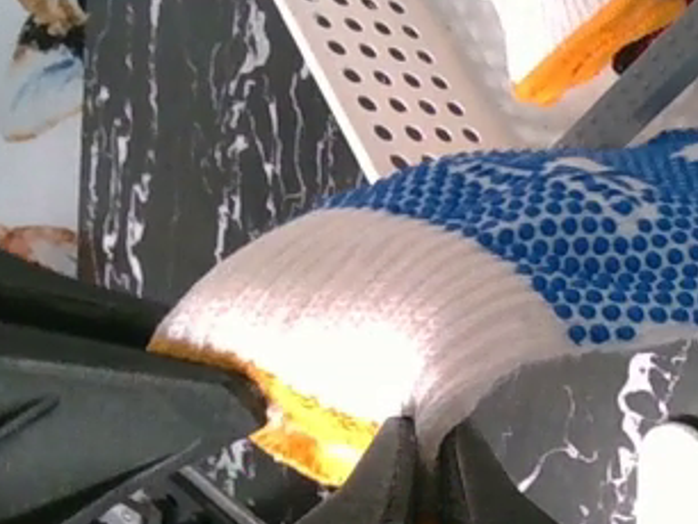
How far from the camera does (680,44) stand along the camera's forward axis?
0.232m

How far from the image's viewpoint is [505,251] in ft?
0.493

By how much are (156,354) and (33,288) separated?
2.6 centimetres

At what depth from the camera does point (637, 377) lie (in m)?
0.343

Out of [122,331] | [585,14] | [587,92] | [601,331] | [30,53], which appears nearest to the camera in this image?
[601,331]

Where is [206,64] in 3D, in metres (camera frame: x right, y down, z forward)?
(-0.087, -0.123, 0.581)

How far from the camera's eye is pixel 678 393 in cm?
32.9

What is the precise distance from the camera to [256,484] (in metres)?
0.572

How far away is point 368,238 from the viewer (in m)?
0.155

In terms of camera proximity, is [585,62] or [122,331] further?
[585,62]

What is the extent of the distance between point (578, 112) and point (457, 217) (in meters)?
0.216

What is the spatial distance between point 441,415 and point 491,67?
281 millimetres

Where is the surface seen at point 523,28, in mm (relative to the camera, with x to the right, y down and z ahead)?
(64, -85, 326)

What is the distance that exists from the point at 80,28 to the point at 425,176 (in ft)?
2.226

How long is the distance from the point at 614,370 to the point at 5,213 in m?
0.593

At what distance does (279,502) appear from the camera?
55.3 centimetres

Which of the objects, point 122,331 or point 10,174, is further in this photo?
point 10,174

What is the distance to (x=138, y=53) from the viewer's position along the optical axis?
65.5 cm

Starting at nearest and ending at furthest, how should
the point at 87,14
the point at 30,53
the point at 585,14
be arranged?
1. the point at 585,14
2. the point at 87,14
3. the point at 30,53

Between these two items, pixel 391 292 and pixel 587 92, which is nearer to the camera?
pixel 391 292

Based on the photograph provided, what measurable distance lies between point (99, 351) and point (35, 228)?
68.8 centimetres

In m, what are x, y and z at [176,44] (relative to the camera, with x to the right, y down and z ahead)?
(-0.111, -0.142, 0.611)

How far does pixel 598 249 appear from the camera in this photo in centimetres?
15.3
